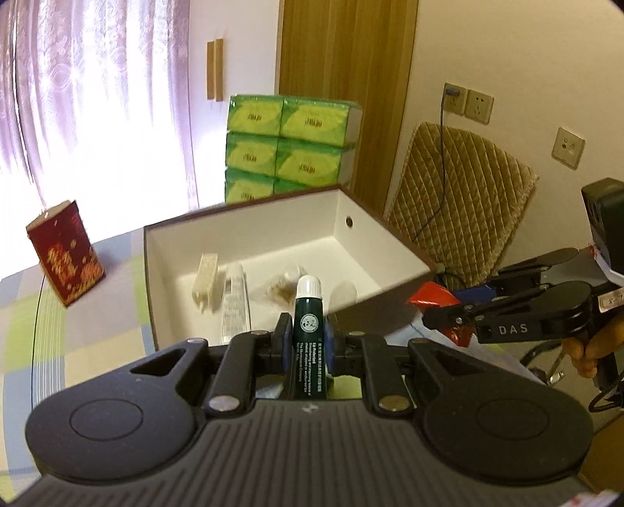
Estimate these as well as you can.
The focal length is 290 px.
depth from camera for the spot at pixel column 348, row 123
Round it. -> 0.49 metres.
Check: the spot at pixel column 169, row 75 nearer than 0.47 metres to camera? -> No.
